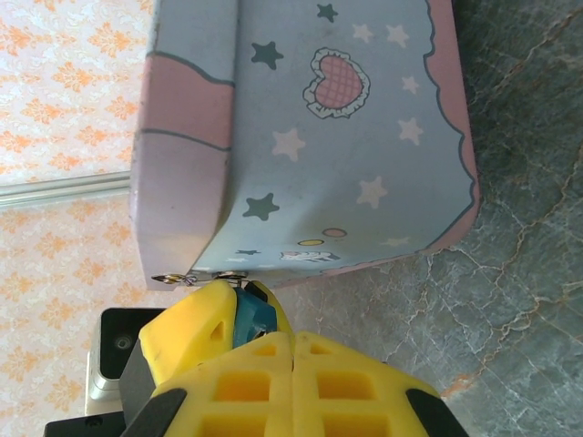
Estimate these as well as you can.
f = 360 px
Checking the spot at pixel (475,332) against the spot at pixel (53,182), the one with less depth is the spot at pixel (475,332).
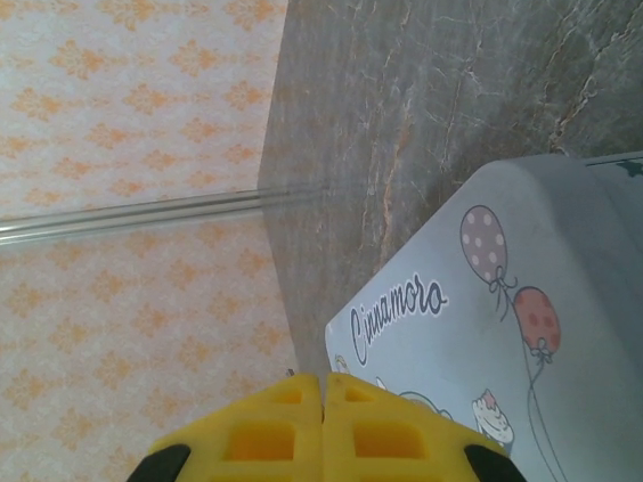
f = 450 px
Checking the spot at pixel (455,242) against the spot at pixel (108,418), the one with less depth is the spot at pixel (455,242).
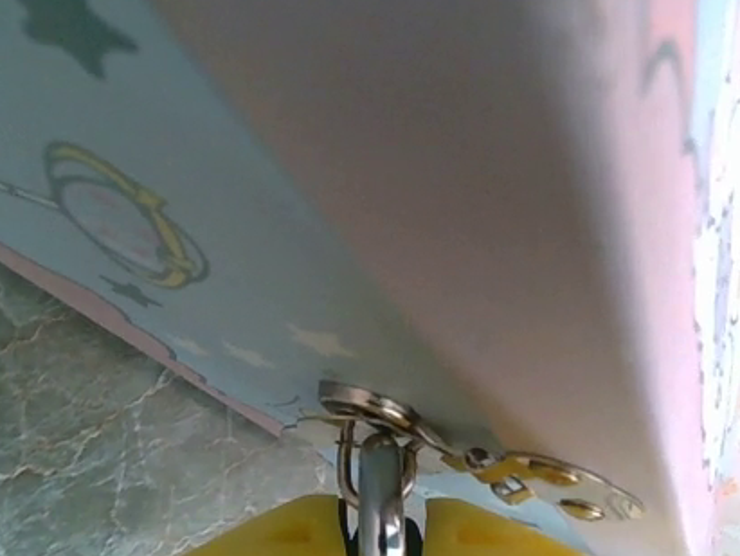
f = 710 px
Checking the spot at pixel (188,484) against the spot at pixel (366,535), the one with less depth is the spot at pixel (366,535).
